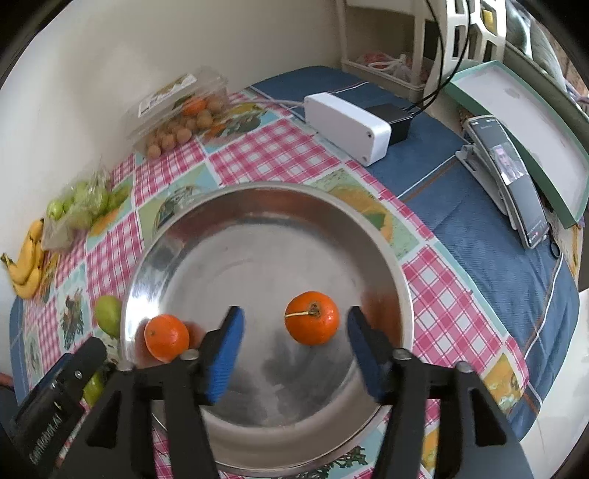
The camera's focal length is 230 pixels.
Q1. Which of these is closer to the viewer: the surface at (448, 207) or the surface at (369, 343)?
A1. The surface at (369, 343).

Q2. What distance separates the surface at (403, 429) from the camera? A rough figure will do. Write numbers in words.
A2. Four centimetres.

Q3. Camera-to-surface at (188, 317) range? A rough figure will do. Write numbers in words.
A3. Eighteen centimetres.

Q4. If you measured straight from the surface at (479, 307) to the surface at (403, 429) with a ruler, what would you get? A rough figure will do. Write numbers in words.
A4. Seventeen centimetres.

Q5. How far apart are the surface at (188, 317) and the surface at (125, 224) in real space, point to point? A rough figure will do. Write numbers in words.
A5. Eighteen centimetres.

Q6. From the camera's point of view, is the surface at (125, 224) or the surface at (479, 307) farther away?
A6. The surface at (125, 224).

Q7. How far away from the viewer does the surface at (217, 98) sit? A rough figure will do. Write numbers in words.
A7. Twenty-seven centimetres.

